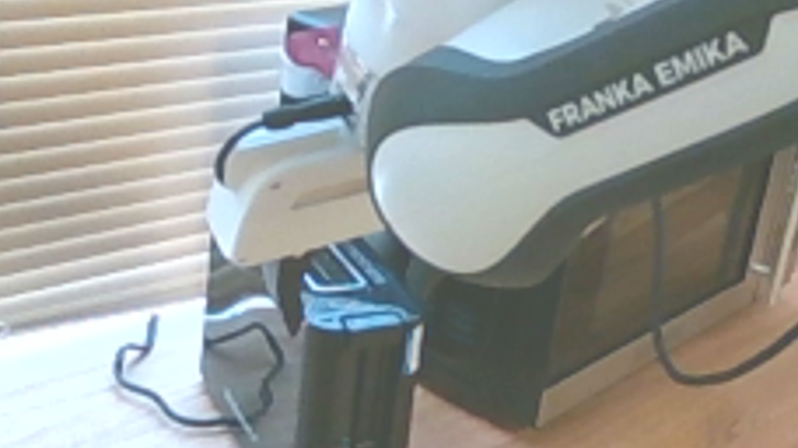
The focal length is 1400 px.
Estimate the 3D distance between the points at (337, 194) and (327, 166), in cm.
3.0
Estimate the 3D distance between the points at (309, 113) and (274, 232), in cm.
7.0
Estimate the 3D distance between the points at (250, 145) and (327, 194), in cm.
5.6
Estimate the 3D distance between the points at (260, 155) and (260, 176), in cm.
1.0
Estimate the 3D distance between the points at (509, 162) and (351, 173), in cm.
20.3
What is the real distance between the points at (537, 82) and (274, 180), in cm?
21.6
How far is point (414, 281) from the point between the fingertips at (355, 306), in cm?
4.0
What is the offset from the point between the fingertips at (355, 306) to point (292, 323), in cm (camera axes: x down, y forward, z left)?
0.9, -4.2, 3.1
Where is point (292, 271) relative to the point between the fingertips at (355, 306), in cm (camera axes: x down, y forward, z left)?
-2.0, -8.7, 2.5
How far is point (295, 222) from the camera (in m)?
0.70
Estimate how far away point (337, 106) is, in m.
0.67
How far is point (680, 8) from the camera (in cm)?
45.0
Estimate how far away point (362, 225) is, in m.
0.74
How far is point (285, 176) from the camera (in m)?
0.67
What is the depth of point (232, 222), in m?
0.69
